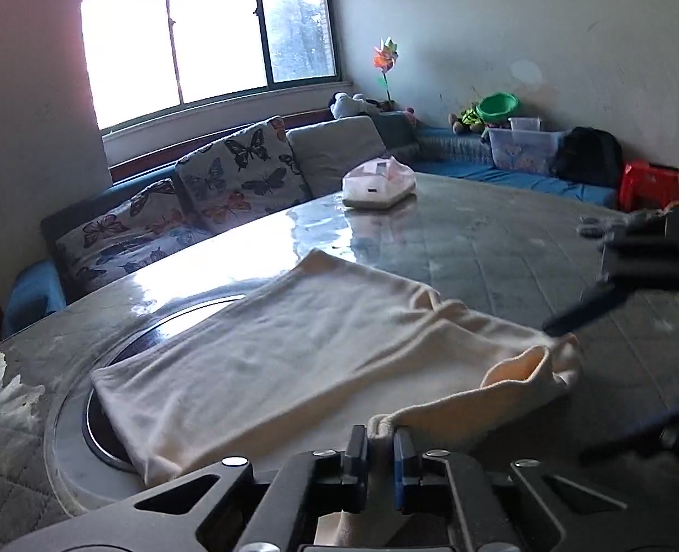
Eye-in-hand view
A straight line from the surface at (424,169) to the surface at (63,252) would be 1.98 m long.
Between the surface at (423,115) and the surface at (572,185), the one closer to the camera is the surface at (572,185).
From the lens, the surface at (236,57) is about 2.71 m away.
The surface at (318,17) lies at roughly 3.00 m from the camera.
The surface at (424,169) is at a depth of 2.39 m.
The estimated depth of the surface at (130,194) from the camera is 1.72 m.
